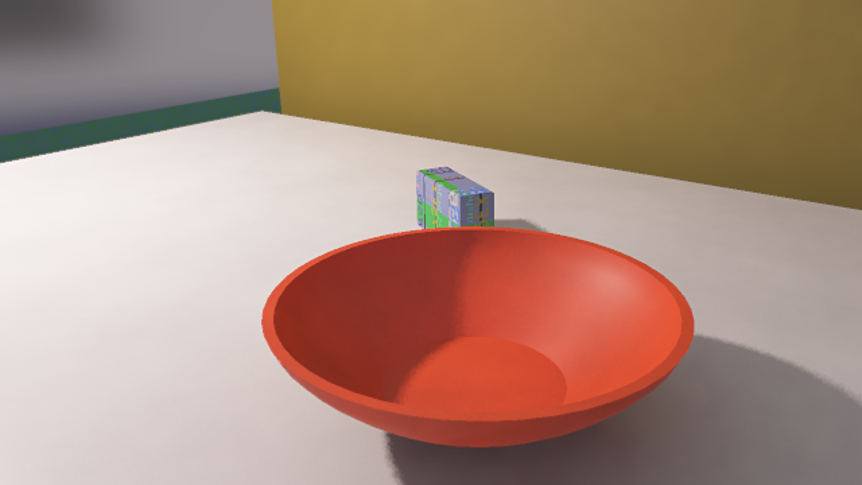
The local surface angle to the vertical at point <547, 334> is 56°.
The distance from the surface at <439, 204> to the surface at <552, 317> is 13 cm.
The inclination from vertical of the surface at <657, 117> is 0°.
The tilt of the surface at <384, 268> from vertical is 42°.
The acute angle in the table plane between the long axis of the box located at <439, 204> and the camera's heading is 23°.
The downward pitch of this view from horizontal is 21°.
